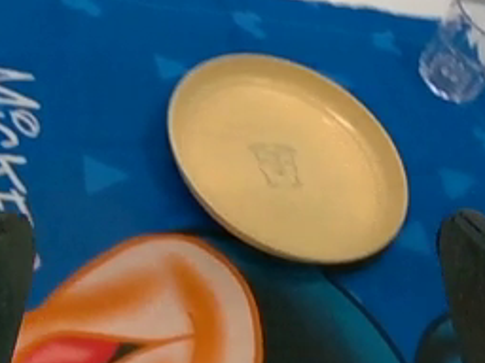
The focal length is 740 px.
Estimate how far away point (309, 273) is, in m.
0.533
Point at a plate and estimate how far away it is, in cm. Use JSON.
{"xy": [287, 159], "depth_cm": 59.1}
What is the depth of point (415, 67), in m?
0.744
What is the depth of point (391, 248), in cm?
57.7
